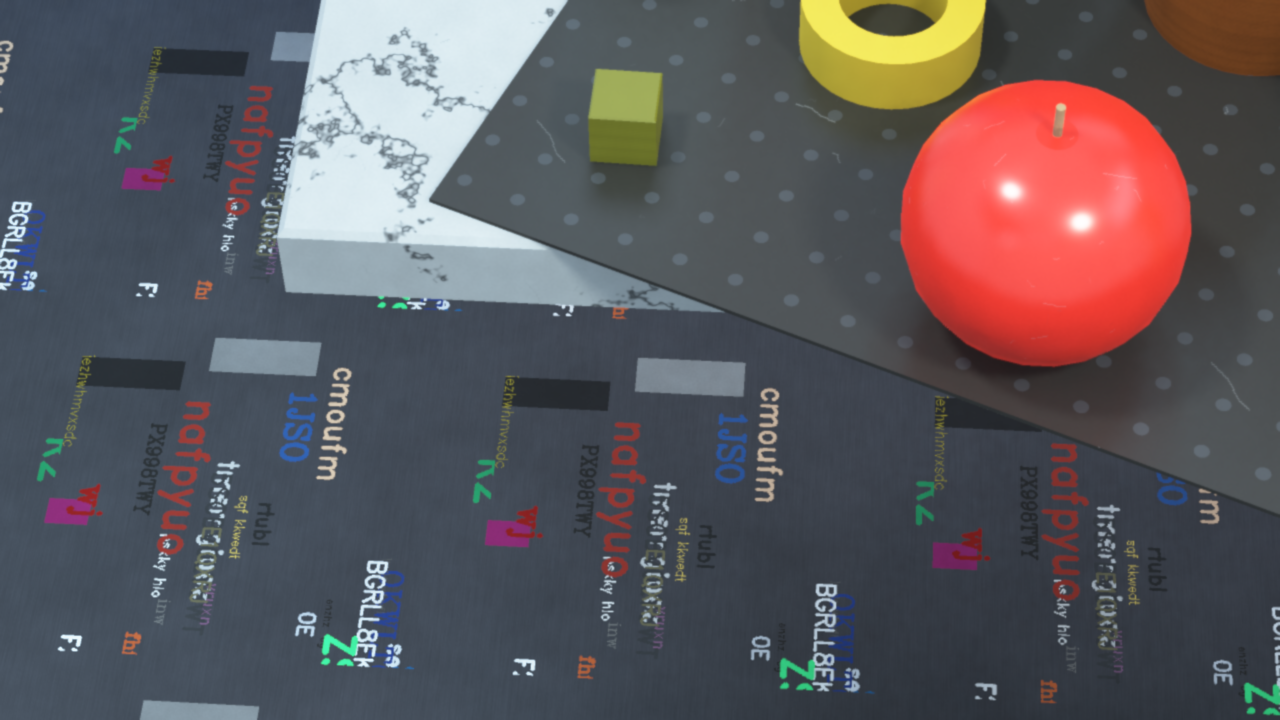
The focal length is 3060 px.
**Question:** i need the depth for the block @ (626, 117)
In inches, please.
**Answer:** 34.0 in

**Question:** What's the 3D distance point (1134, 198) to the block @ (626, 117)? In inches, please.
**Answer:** 6.1 in

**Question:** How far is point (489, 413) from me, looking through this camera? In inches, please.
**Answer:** 65.6 in

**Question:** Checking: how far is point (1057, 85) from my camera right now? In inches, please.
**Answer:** 31.7 in

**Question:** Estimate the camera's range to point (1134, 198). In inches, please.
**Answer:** 30.9 in

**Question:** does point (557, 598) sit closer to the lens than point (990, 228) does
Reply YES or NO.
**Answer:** NO

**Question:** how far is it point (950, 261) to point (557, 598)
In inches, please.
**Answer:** 32.4 in

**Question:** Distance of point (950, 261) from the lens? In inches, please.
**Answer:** 31.2 in

